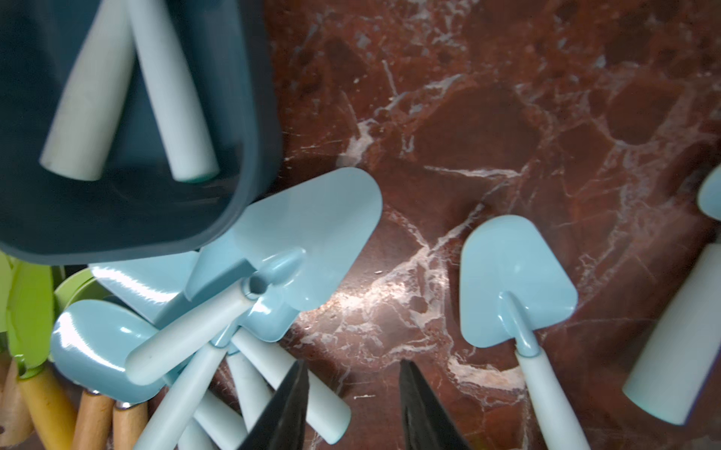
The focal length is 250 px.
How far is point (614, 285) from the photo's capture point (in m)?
0.17

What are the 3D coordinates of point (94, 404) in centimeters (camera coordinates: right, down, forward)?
(-21.7, 13.9, 21.0)

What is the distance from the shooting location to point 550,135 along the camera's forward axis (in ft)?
0.50

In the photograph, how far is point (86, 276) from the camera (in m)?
0.18

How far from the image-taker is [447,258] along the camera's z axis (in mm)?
175

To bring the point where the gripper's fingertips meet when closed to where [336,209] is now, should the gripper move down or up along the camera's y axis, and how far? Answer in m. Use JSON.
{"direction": "up", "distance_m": 0.060}

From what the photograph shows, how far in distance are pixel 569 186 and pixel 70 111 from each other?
299 millimetres

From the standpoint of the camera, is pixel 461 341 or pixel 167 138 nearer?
pixel 167 138

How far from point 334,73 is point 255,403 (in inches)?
8.79

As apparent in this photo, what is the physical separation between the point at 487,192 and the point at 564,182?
46mm

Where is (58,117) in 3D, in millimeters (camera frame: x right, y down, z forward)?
(-171, -58, 146)

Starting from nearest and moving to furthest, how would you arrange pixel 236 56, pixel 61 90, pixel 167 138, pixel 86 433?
pixel 236 56, pixel 167 138, pixel 61 90, pixel 86 433

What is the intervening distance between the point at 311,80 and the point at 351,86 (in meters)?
0.03

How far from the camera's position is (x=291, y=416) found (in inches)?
2.75

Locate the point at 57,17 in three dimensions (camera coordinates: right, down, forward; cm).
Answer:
(-18.7, -12.2, 15.9)

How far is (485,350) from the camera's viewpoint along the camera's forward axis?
0.616 feet

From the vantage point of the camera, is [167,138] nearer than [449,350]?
Yes

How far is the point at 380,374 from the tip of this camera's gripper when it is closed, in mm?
124

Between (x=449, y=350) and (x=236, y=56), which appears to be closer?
(x=236, y=56)

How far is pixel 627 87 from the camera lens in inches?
5.60

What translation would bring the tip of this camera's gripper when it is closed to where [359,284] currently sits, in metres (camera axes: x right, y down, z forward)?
(0.004, -0.010, 0.091)

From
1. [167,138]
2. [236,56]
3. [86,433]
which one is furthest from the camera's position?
[86,433]

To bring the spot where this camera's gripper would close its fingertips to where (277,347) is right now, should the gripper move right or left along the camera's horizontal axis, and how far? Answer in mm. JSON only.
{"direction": "left", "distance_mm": 58}

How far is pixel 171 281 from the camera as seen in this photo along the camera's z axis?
174mm

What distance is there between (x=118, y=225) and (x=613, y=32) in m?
0.31

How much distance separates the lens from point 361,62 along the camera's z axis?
0.15 metres

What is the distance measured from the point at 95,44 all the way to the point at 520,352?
314 mm
